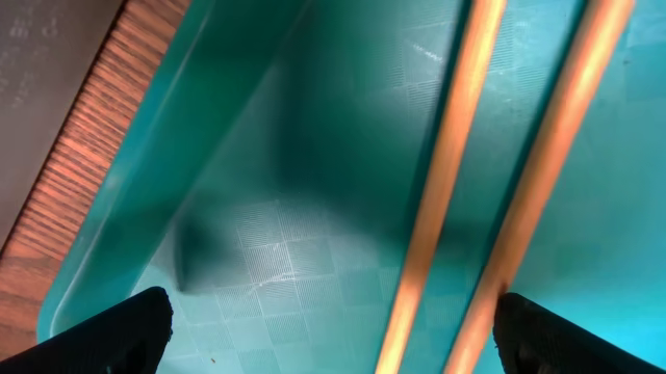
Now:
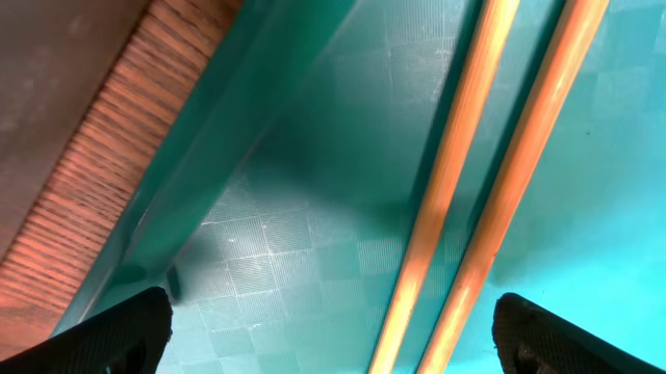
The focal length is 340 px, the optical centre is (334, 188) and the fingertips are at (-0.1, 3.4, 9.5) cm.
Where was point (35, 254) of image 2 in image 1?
[51, 201]
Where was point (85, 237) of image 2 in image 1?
[96, 184]
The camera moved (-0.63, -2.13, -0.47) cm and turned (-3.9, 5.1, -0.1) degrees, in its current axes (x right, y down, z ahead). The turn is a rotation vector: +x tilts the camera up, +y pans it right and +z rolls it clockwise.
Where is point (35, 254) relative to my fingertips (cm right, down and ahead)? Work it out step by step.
Same point in image 1: (51, 201)
Lens distortion: small
Without the rotation = (51, 201) rotated by (3.9, -5.1, 0.1) degrees = (-4, 177)
Disparity in y = 177 - 254 = -77 px
Pixels from centre = 177 - 188 = -11 px
Depth = (focal length * move down - pixels from centre * move ahead) / disparity = (340 * (-2.13) - (-11) * (-0.47)) / (-77) = (-724.2 - 5.17) / (-77) = -729.37 / (-77) = 9.5 cm
Right of the camera = (x - centre x) * depth / focal length = (35 - 334) * 9.5 / 340 = -8.4 cm
Down from the camera = (y - centre y) * depth / focal length = (254 - 188) * 9.5 / 340 = 1.8 cm
From the fingertips = (right, down, depth) - fingertips = (-8.4, 1.8, 9.5) - (-0.1, 3.4, 9.5) = (-8.3, -1.6, 0.0) cm
Would closing now pinch that exact spot? no
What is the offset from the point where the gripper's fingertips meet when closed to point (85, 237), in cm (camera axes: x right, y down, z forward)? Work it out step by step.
Same point in image 1: (96, 184)
Lens distortion: small
Without the rotation = (96, 184) rotated by (3.9, -5.1, 0.1) degrees = (47, 159)
Disparity in y = 159 - 237 = -78 px
Pixels from centre = 159 - 188 = -29 px
Depth = (focal length * move down - pixels from centre * move ahead) / disparity = (340 * (-2.13) - (-29) * (-0.47)) / (-78) = (-724.2 - 13.63) / (-78) = -737.83 / (-78) = 9.5 cm
Right of the camera = (x - centre x) * depth / focal length = (85 - 334) * 9.5 / 340 = -7.0 cm
Down from the camera = (y - centre y) * depth / focal length = (237 - 188) * 9.5 / 340 = 1.4 cm
From the fingertips = (right, down, depth) - fingertips = (-7.0, 1.4, 9.5) - (-0.1, 3.4, 9.5) = (-6.9, -2.0, 0.0) cm
Would closing now pinch that exact spot? no
